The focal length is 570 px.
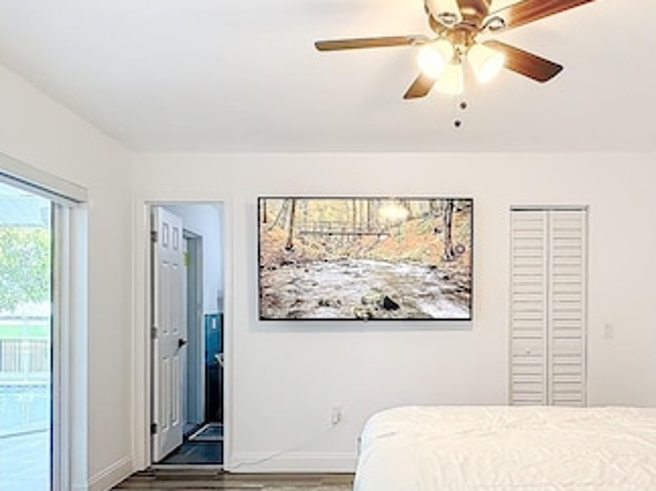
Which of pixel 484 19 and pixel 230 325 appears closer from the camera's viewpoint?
pixel 484 19

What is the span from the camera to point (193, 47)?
2.77 meters

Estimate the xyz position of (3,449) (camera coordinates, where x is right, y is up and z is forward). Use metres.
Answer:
(-1.83, -1.17, 3.30)

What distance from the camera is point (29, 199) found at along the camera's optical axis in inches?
140

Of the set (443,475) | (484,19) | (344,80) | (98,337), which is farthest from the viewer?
(98,337)

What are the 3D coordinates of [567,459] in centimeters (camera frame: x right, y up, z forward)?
(81, -72, 181)

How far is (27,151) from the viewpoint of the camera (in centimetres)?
328

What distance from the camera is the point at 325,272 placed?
4.27 m

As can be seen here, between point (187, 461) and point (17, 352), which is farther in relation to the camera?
point (187, 461)

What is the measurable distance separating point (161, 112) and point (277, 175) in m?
1.05

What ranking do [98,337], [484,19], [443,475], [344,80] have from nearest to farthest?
[443,475], [484,19], [344,80], [98,337]

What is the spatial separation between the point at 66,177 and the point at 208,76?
3.99 feet

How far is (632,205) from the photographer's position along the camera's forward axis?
14.0ft

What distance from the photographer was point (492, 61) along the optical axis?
2173mm

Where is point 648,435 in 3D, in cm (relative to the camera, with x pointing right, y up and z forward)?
(129, -77, 215)

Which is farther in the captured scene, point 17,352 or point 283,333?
point 283,333

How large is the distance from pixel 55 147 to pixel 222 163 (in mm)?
1262

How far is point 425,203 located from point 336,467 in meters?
2.10

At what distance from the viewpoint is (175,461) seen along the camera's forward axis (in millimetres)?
4585

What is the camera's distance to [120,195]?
440 cm

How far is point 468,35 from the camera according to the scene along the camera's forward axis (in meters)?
2.14

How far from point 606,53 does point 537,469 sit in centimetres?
196

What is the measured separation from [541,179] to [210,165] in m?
2.53
